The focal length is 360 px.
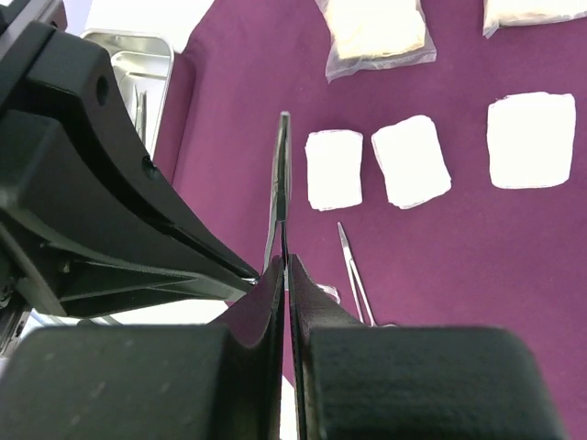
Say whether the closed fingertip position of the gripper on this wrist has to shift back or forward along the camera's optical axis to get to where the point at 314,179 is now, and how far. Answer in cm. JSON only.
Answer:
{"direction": "forward", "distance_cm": 18.7}

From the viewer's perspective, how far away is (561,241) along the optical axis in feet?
0.88

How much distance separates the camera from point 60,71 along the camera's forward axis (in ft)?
0.27

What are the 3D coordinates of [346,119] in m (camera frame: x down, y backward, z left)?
(-0.093, -0.335, -0.054)

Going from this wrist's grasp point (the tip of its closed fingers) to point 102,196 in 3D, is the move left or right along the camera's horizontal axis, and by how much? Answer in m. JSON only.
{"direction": "left", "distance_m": 0.048}

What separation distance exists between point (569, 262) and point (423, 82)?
0.608 feet

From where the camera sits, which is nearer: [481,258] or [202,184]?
[481,258]

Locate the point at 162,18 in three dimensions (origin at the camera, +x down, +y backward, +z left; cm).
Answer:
(-24.0, -42.2, 15.2)

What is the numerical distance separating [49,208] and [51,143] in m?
0.01

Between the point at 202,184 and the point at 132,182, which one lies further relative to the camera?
the point at 202,184

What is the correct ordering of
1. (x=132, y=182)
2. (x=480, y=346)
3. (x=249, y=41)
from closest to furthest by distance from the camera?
(x=480, y=346) < (x=132, y=182) < (x=249, y=41)

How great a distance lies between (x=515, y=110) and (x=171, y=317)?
1.305 ft

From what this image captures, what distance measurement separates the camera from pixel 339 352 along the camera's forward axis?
1.30 inches

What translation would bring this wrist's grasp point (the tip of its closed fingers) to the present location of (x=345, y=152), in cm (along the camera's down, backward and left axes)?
(-8.0, -17.5, -5.2)

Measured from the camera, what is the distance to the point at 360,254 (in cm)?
32.9

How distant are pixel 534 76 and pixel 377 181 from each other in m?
0.15

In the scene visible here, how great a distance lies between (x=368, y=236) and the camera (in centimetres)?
32.6

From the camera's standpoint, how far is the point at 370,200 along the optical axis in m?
0.33

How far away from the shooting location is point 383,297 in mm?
320

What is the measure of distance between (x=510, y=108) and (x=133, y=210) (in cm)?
28.5

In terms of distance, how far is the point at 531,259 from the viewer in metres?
0.28

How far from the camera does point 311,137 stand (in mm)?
334

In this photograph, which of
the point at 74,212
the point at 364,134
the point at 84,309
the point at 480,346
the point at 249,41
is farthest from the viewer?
the point at 249,41

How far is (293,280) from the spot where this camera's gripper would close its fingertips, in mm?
32

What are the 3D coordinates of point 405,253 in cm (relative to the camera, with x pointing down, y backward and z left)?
(3.1, -31.3, -10.3)

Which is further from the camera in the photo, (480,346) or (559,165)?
(559,165)

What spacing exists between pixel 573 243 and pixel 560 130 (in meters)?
0.09
